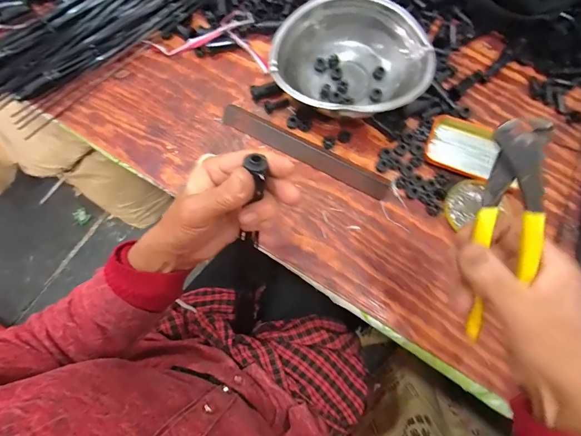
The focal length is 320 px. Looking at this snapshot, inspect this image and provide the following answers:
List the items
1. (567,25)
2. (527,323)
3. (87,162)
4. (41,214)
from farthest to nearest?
(41,214) > (87,162) > (567,25) > (527,323)

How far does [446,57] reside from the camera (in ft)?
1.665

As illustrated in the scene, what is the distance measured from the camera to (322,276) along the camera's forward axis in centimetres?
42.9

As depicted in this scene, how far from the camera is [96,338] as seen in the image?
316mm

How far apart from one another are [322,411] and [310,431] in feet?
0.106

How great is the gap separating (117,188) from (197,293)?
64.5 centimetres

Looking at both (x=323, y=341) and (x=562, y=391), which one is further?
(x=323, y=341)

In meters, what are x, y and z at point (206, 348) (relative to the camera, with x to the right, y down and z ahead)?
(-0.130, 0.203, 0.491)

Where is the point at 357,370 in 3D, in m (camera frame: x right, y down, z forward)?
(0.111, 0.252, 0.525)

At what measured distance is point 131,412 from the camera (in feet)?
0.762

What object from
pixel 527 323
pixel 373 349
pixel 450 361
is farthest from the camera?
pixel 373 349

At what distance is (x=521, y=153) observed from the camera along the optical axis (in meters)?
0.201

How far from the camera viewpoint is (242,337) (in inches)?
20.11

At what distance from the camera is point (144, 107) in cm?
50.0

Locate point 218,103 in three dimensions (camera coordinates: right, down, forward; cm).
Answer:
(-11.5, -18.2, 50.5)

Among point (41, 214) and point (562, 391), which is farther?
point (41, 214)

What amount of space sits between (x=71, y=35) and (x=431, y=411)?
1.110 m

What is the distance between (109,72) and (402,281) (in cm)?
55.7

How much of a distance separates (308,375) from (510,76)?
1.860 feet

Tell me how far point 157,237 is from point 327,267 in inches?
8.94

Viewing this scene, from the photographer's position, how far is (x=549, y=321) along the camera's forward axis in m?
0.199

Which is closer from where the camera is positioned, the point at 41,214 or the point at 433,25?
the point at 433,25

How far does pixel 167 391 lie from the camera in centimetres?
30.0
